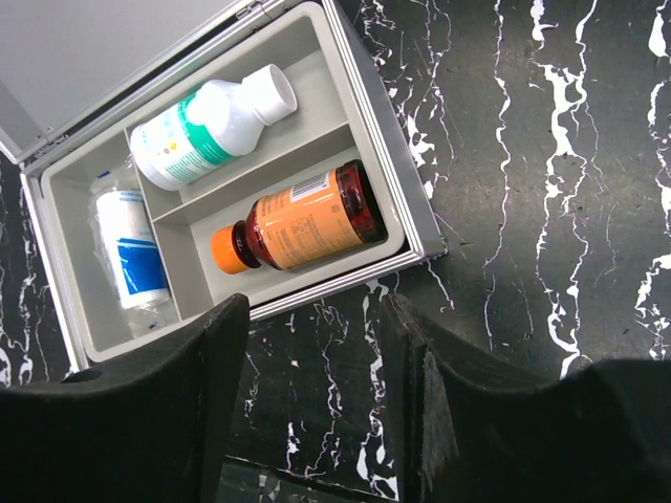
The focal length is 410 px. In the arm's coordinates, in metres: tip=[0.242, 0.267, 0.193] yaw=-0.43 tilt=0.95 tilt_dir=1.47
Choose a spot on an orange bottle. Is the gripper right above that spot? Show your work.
Orange bottle: pixel (327, 215)
Spot straight below the gripper: (416, 276)
Error right in the image ≈ -0.018 m
Error up in the image ≈ 0.037 m
Image right, in the arm's axes = (cos(yaw), sin(yaw)) = (cos(-0.43), sin(-0.43)) = (0.909, -0.417)
Image up, in the arm's axes = (-sin(yaw), cos(yaw)) = (0.417, 0.909)
Move = error right × image right + error up × image up = -0.018 × (0.909, -0.417) + 0.037 × (0.417, 0.909) = (-0.001, 0.041) m
Goal = tip + move = (0.242, 0.267) + (-0.001, 0.041) = (0.241, 0.308) m
Length of the move = √((-0.001)² + 0.041²) = 0.041 m
Lined up (within 0.02 m)? 0.041 ≥ 0.02, so no
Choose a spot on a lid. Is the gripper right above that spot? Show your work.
Lid: pixel (61, 70)
Spot straight below the gripper: (416, 276)
Error right in the image ≈ -0.219 m
Error up in the image ≈ 0.144 m
Image right, in the arm's axes = (cos(yaw), sin(yaw)) = (cos(-0.43), sin(-0.43)) = (0.909, -0.417)
Image up, in the arm's axes = (-sin(yaw), cos(yaw)) = (0.417, 0.909)
Move = error right × image right + error up × image up = -0.219 × (0.909, -0.417) + 0.144 × (0.417, 0.909) = (-0.139, 0.222) m
Goal = tip + move = (0.242, 0.267) + (-0.139, 0.222) = (0.103, 0.489) m
Length of the move = √((-0.139)² + 0.222²) = 0.262 m
Lined up (within 0.02 m)? 0.262 ≥ 0.02, so no
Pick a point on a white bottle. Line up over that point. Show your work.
White bottle: pixel (213, 128)
Spot straight below the gripper: (416, 276)
Error right in the image ≈ -0.087 m
Error up in the image ≈ 0.088 m
Image right, in the arm's axes = (cos(yaw), sin(yaw)) = (cos(-0.43), sin(-0.43)) = (0.909, -0.417)
Image up, in the arm's axes = (-sin(yaw), cos(yaw)) = (0.417, 0.909)
Move = error right × image right + error up × image up = -0.087 × (0.909, -0.417) + 0.088 × (0.417, 0.909) = (-0.042, 0.116) m
Goal = tip + move = (0.242, 0.267) + (-0.042, 0.116) = (0.200, 0.383) m
Length of the move = √((-0.042)² + 0.116²) = 0.123 m
Lined up before the move (within 0.02 m)? 0.123 ≥ 0.02, so no
